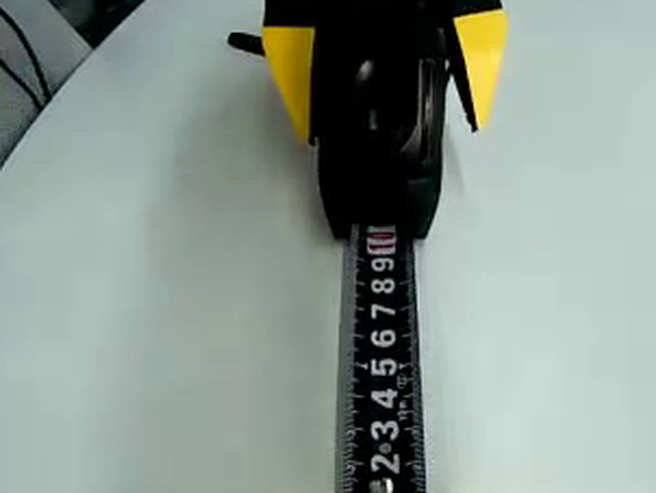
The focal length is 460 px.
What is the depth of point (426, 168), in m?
0.15
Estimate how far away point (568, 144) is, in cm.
21.3
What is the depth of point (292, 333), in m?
0.16
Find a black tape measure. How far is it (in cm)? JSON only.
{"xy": [379, 368], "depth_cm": 13.6}
